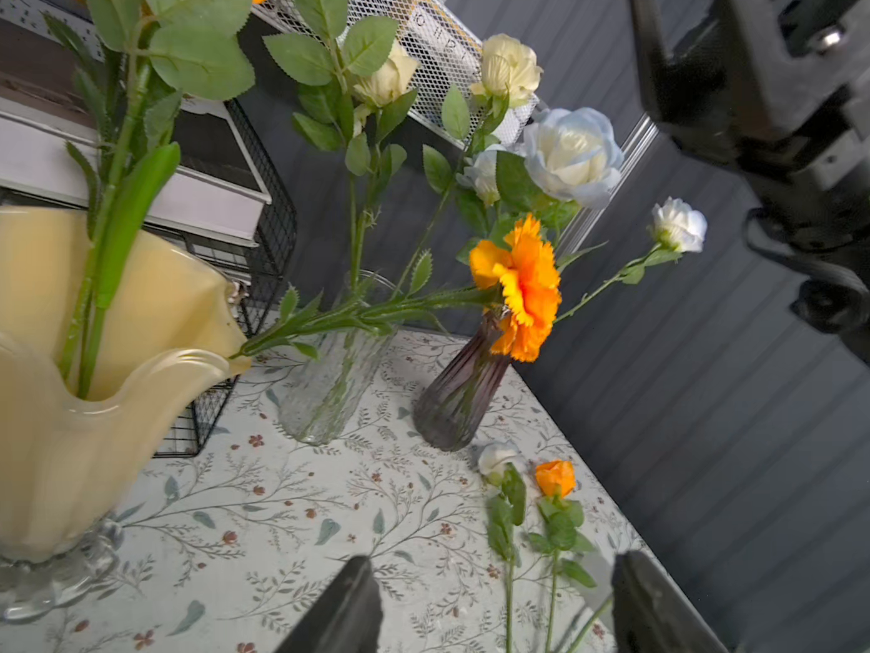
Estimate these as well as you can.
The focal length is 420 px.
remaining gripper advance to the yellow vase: 4 inches
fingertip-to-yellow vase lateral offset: left: 9 inches
